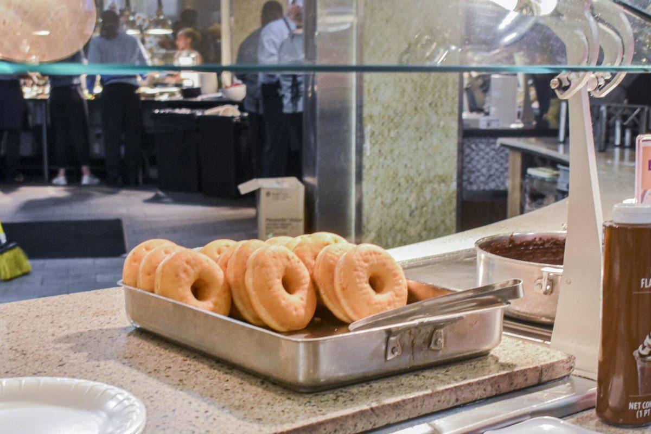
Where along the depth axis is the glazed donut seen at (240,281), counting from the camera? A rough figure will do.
1.5 meters.
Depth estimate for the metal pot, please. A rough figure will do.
1.6 meters.
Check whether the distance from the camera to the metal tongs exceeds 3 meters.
No.
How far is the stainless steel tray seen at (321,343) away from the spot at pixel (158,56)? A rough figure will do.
0.4 meters.
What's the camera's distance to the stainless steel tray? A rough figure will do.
1.3 meters.
